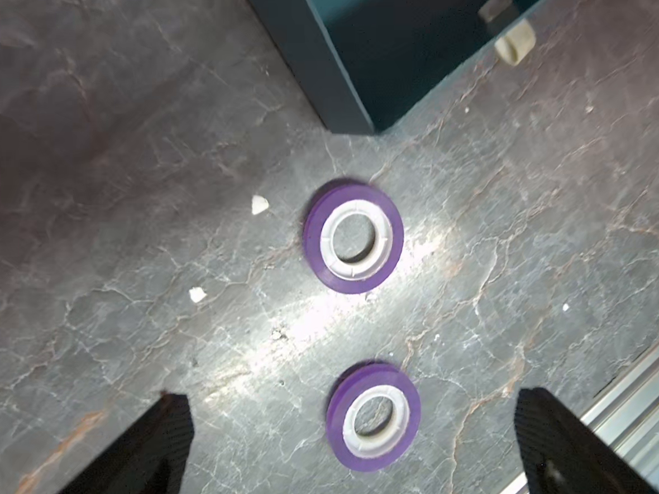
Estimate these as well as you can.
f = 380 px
Move the jaws to point at the purple roll at pixel [364, 453]: how far each way? 0.6 centimeters to the right and 12.5 centimeters down
